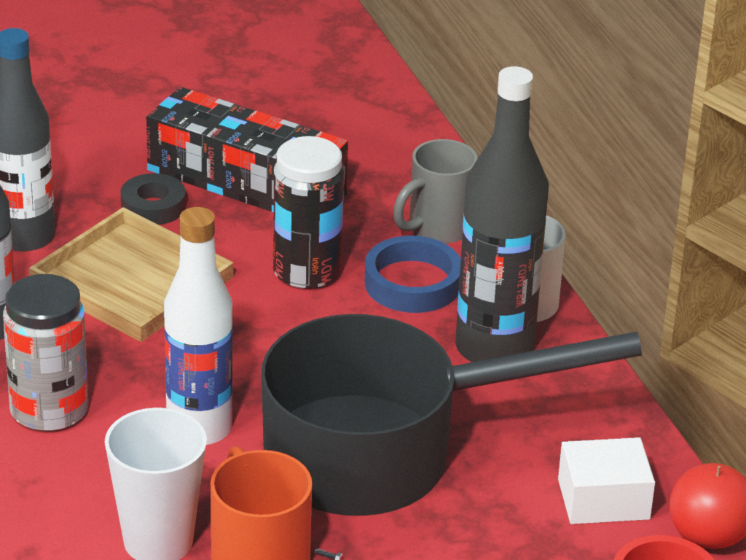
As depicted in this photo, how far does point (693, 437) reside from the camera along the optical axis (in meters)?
3.328

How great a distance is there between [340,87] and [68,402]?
0.646m

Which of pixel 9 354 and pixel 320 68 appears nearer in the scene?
pixel 9 354

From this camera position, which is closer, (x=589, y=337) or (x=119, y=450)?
(x=119, y=450)

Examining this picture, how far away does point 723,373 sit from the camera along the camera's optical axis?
341.3 cm

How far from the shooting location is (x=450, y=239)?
8.217ft

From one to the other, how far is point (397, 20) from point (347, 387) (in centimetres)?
196.3

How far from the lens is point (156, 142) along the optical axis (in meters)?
2.567

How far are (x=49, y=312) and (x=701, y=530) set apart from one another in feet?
1.959

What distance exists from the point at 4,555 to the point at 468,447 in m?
0.431

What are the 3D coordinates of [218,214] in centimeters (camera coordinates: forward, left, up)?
(253.5, 15.8, 6.7)

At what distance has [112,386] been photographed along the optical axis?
7.566 feet

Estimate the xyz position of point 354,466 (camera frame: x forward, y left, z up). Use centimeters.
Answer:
(213.7, 1.6, -16.0)

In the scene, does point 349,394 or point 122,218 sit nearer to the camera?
point 349,394

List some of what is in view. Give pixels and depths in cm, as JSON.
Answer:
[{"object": "mug", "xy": [436, 190], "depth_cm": 246.9}, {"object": "jar", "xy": [308, 212], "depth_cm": 237.5}]

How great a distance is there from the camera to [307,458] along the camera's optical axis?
214.6 cm

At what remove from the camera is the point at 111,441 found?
2078 mm

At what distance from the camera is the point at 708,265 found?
3.411m
